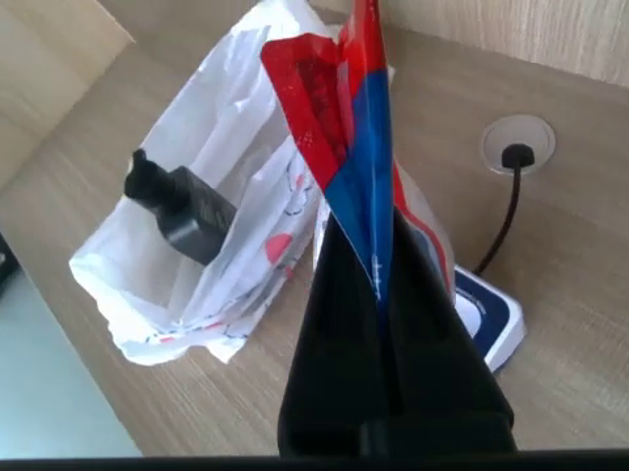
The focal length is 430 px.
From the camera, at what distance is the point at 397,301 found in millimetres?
88

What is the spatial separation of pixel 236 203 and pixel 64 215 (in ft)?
0.850

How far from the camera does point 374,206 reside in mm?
90

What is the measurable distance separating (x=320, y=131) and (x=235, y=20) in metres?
0.542

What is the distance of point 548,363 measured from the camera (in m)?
0.276

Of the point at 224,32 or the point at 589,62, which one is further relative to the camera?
the point at 224,32

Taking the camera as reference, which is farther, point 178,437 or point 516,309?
point 178,437

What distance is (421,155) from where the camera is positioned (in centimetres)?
37.6

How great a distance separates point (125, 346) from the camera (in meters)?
0.387

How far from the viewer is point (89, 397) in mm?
1286

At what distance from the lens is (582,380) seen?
0.869 ft

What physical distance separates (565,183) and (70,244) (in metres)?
0.514

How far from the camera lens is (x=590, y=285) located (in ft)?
0.933

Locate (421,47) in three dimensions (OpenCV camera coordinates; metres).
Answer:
(0.106, -0.187, 0.421)

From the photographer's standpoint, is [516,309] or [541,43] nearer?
[516,309]

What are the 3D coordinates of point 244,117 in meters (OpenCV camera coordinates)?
(-0.072, -0.122, 0.441)

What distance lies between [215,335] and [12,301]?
162.2 centimetres
